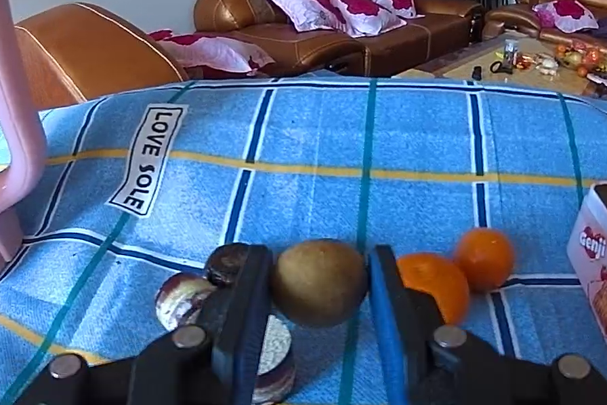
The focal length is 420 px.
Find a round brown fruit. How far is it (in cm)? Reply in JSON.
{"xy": [318, 281], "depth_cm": 10.8}
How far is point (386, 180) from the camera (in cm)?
27.0
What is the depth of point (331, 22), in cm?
214.8
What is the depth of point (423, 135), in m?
0.284
